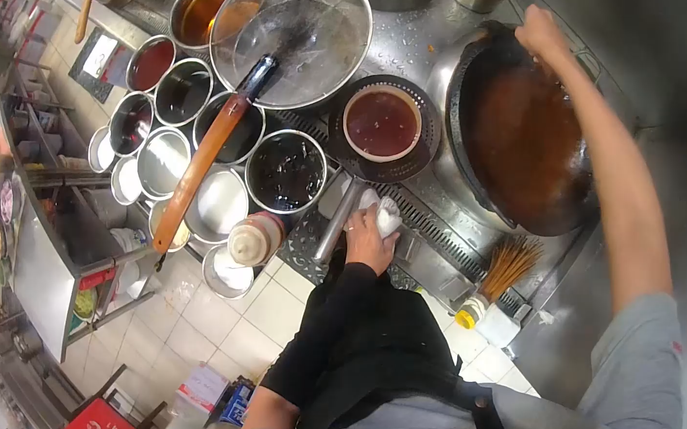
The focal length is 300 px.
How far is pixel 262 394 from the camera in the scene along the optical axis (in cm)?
35.8

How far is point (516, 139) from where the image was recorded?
57.9cm

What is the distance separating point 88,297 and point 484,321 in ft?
5.27

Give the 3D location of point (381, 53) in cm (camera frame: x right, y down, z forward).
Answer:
(9.4, -41.2, 68.1)

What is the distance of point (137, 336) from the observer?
1.67 m

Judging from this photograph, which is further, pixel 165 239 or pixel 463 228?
pixel 463 228

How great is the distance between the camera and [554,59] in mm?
299

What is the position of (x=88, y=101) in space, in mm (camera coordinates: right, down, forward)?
(-1891, -886, 1486)

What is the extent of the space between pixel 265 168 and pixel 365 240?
0.26 metres

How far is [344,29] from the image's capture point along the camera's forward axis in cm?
47.6

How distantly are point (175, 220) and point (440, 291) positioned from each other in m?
0.60

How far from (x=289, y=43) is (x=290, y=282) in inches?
48.81

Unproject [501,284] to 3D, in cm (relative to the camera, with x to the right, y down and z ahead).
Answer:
(38.4, 16.5, 63.9)

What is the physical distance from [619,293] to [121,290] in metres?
1.89

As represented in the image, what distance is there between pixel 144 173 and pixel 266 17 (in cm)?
42.6

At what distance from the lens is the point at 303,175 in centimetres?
60.2

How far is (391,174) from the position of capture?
665 millimetres

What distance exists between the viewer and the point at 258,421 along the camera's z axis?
12.79 inches

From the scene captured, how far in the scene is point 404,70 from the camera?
2.244 ft

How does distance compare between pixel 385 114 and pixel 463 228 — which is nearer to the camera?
pixel 385 114
